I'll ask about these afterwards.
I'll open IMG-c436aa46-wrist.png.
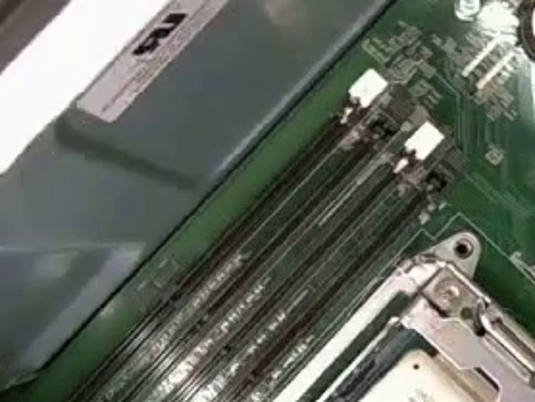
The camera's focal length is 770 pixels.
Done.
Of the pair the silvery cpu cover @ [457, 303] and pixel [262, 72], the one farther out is the silvery cpu cover @ [457, 303].
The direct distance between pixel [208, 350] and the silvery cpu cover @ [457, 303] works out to 7.1 cm.
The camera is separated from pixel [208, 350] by 21.7 cm.
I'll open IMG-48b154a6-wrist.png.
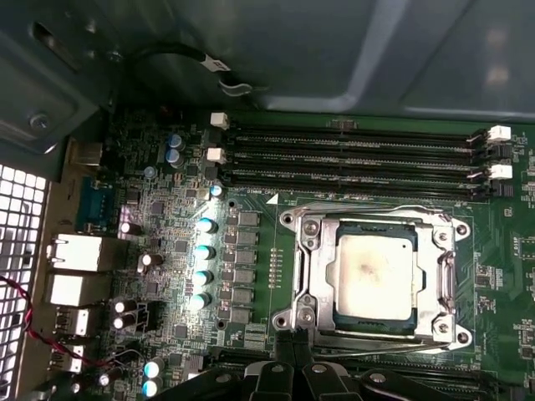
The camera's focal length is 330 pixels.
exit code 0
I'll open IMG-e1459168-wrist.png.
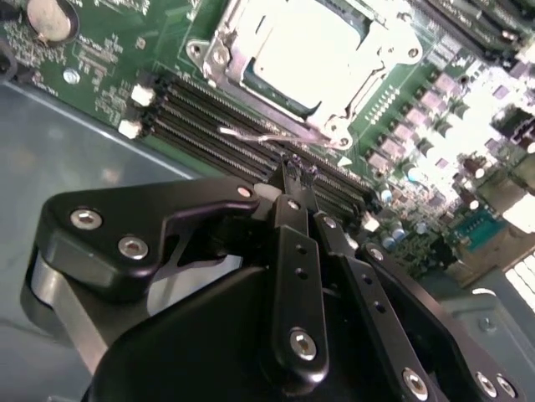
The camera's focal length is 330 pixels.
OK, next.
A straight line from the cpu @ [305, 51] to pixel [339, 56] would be 1.7 cm long.
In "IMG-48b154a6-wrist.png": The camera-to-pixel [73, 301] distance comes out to 15.8 cm.
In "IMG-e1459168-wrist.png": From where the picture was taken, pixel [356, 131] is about 18.8 cm away.
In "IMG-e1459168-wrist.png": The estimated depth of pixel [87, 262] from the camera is 6.7 cm.
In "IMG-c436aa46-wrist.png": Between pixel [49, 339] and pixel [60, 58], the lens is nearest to pixel [60, 58].
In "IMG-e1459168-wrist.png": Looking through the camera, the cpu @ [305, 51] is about 15.9 cm away.
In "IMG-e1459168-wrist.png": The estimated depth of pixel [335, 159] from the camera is 19.8 cm.
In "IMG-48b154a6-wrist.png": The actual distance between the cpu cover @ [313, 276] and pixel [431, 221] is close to 7.0 cm.
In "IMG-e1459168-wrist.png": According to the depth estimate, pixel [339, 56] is 16.1 cm from the camera.
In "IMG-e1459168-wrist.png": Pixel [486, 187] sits 20.0 cm from the camera.
